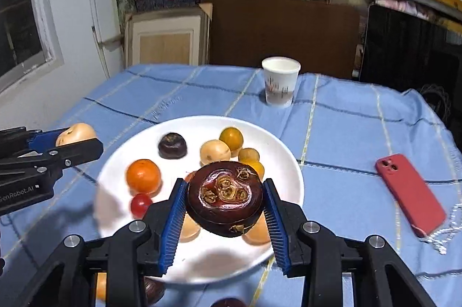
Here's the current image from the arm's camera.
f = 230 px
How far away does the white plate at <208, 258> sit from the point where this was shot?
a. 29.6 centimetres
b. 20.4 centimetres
b. 20.4 centimetres

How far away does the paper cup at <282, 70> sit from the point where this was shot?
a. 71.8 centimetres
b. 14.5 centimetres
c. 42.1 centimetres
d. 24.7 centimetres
c. 42.1 centimetres

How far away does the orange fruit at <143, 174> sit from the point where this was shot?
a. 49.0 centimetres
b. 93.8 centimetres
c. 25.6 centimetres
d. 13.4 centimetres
c. 25.6 centimetres

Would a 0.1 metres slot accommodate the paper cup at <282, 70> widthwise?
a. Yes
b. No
a. Yes

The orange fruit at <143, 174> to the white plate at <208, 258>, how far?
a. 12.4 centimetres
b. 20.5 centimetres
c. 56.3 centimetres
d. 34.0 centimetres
a. 12.4 centimetres

